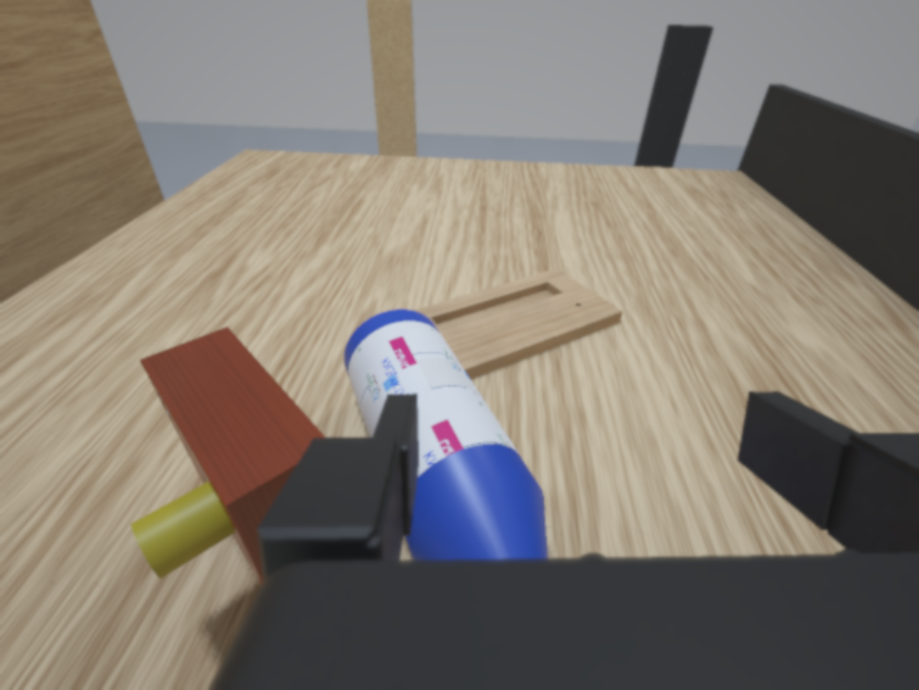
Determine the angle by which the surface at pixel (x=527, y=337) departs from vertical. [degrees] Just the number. 89
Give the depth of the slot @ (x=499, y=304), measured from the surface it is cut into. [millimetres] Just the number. 9
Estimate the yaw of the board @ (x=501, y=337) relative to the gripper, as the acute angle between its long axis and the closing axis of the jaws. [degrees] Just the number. 29
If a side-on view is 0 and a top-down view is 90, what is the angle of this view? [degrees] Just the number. 38
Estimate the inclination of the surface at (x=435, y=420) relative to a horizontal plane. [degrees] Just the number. 10
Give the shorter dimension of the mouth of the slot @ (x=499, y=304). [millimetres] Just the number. 22
